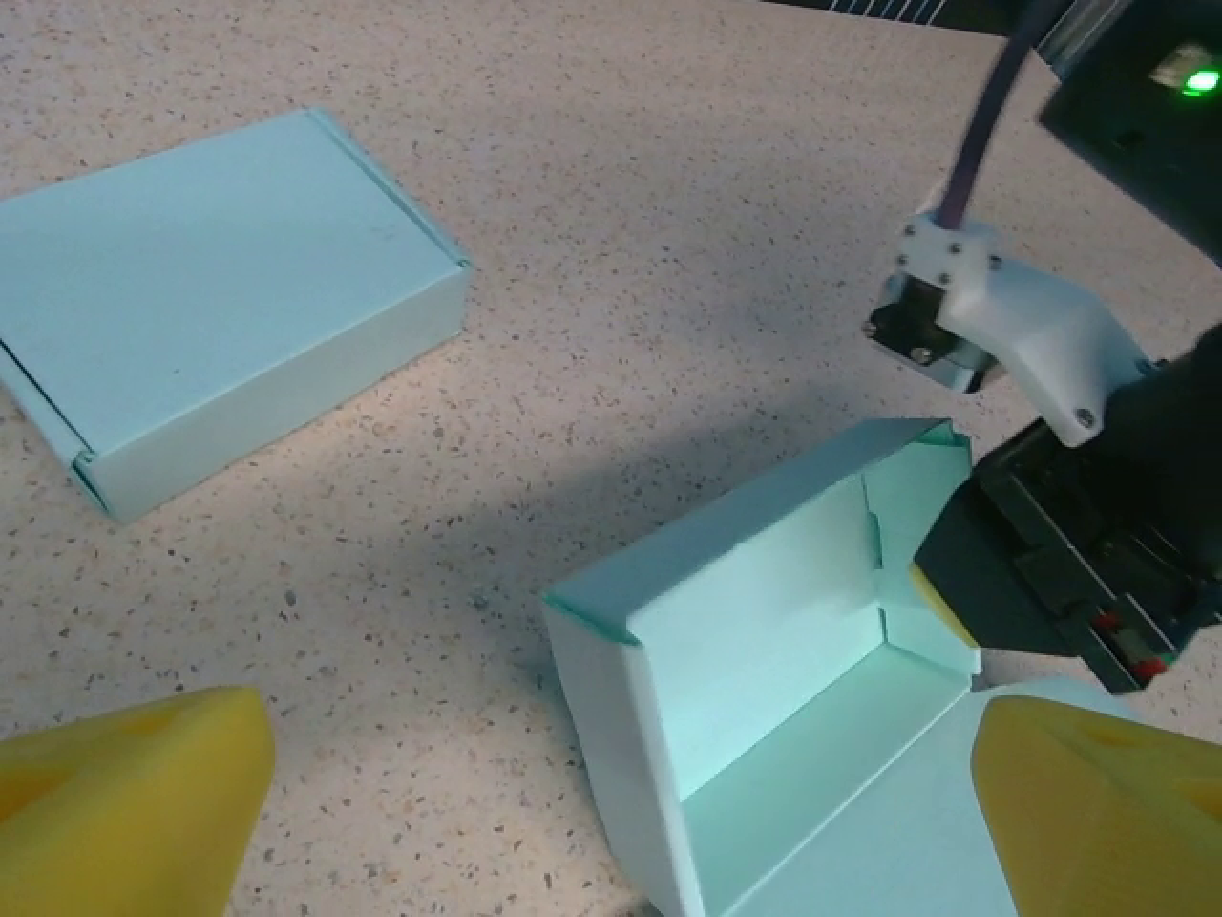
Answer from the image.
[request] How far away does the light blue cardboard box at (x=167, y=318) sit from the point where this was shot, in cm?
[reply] 24.2 centimetres
